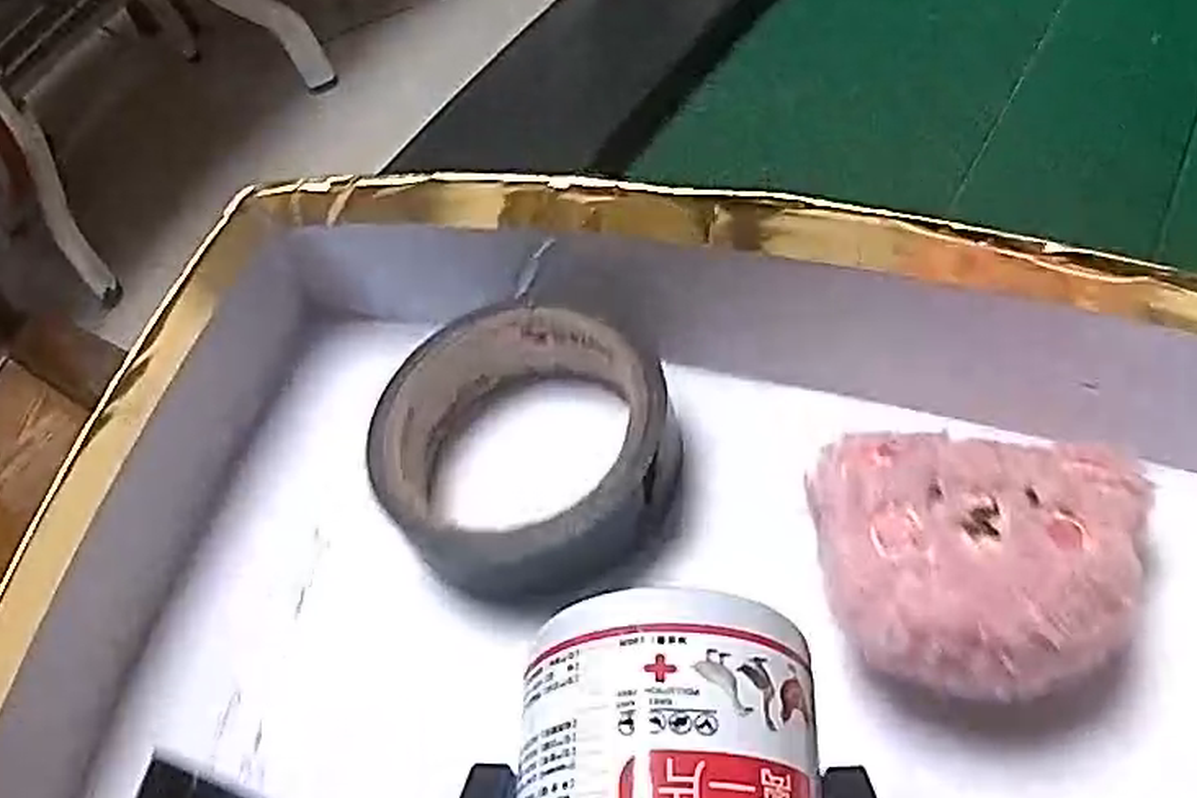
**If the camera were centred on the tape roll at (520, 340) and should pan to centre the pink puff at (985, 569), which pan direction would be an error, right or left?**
Left.

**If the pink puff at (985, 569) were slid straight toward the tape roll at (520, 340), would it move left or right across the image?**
Left.

